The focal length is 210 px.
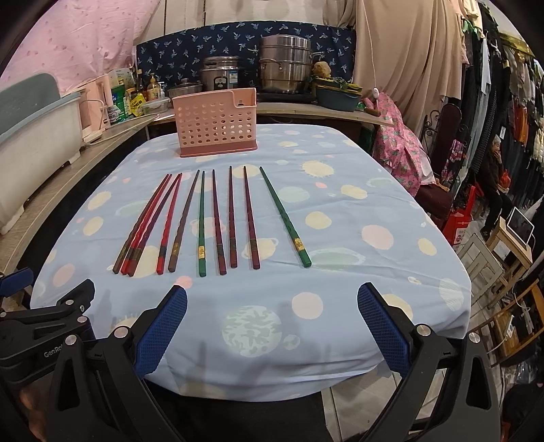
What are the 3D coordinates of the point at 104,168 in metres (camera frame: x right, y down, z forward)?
(-0.488, -0.174, 0.447)

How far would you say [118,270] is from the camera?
20.9 cm

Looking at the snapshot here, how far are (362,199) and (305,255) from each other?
0.166 metres

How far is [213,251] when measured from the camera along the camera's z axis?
24.0 centimetres

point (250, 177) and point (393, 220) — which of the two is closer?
point (393, 220)

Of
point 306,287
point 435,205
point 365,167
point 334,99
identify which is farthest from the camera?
point 435,205

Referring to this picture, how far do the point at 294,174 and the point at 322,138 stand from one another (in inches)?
10.07

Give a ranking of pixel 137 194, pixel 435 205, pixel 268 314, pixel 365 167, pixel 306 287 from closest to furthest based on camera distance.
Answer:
pixel 268 314, pixel 306 287, pixel 137 194, pixel 365 167, pixel 435 205

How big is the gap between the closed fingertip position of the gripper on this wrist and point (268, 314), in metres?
0.069

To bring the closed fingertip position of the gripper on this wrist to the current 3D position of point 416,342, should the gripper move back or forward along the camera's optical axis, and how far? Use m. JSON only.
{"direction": "back", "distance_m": 0.070}

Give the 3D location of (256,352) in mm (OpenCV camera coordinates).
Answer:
(-14, 104, 155)

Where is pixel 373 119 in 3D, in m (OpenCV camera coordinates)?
(0.473, -0.518, 0.822)

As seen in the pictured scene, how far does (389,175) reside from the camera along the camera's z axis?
1.314 feet

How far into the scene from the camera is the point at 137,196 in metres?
0.328

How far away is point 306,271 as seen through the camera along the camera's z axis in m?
0.220

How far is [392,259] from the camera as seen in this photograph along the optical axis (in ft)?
0.753

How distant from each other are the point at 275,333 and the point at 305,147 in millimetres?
437

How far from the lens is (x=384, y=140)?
91.1 cm

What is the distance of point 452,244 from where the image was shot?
3.373 feet

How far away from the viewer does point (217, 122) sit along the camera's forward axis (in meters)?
0.411

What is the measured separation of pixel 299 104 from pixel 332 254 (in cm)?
91.5

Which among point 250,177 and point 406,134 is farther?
point 406,134

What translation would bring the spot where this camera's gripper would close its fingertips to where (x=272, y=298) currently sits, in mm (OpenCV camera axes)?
(-2, 31, 67)

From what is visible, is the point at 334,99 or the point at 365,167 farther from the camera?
the point at 334,99

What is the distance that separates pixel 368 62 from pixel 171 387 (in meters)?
1.585

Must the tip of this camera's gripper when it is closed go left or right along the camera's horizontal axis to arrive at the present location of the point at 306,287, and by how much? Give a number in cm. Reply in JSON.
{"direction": "right", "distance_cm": 3.2}

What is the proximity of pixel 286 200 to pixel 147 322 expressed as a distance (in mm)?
267
